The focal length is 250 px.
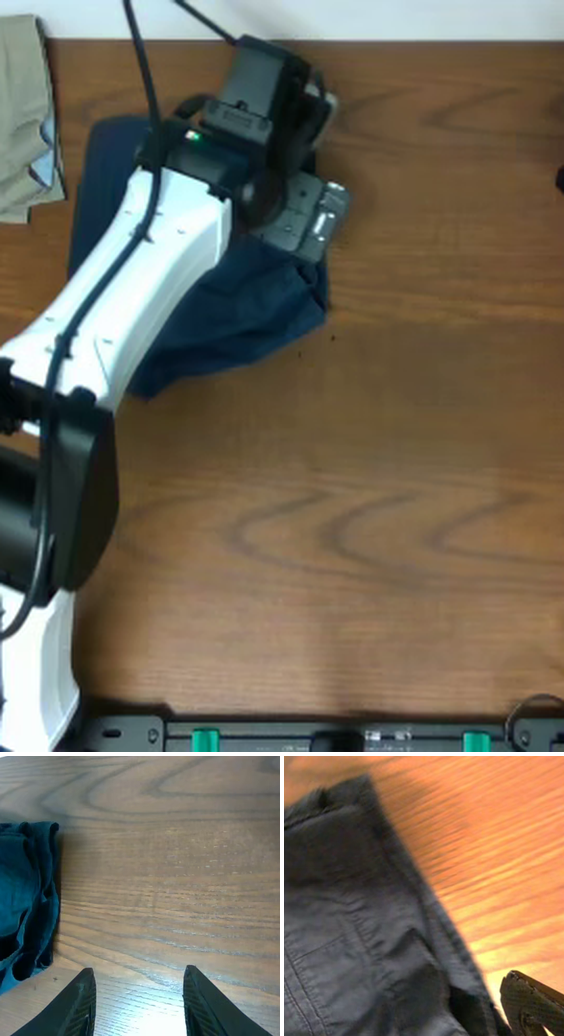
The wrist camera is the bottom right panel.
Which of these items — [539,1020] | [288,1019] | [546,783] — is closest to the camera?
[539,1020]

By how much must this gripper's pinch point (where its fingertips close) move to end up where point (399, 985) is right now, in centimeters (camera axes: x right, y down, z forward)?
(-0.4, 4.0, 11.3)

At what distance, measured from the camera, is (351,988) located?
201mm

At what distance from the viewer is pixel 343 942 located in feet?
0.661

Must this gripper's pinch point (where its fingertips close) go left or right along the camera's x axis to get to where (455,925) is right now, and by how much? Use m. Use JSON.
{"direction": "right", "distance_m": 0.041}

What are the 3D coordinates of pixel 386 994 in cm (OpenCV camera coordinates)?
(-3.1, 8.1, 20.5)

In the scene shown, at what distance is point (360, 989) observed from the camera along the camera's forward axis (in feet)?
0.664

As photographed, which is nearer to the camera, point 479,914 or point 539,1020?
point 539,1020

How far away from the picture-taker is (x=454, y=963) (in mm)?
215

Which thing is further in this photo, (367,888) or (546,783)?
(546,783)

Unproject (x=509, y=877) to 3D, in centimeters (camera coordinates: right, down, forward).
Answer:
(7.0, -1.5, 22.4)

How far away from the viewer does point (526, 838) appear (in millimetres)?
228

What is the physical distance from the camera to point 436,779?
8.71 inches

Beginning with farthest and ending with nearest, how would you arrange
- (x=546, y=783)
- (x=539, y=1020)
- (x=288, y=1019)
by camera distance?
(x=546, y=783), (x=288, y=1019), (x=539, y=1020)

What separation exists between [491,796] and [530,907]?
0.328ft

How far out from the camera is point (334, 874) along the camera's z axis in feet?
0.674

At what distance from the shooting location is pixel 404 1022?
206 mm

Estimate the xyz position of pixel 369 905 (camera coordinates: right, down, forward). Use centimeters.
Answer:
(-4.6, 0.8, 20.7)

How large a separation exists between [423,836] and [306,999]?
167 mm

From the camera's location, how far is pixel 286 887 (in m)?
0.198

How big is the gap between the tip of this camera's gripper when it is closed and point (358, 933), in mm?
117

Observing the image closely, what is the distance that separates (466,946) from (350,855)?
123mm

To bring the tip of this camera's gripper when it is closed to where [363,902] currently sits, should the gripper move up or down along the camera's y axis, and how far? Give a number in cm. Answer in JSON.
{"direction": "up", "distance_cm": 2.8}

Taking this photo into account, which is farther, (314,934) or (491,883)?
(491,883)

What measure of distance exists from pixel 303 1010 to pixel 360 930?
0.267 feet

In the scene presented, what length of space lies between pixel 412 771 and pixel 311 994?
207mm

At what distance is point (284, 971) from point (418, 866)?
0.142 meters
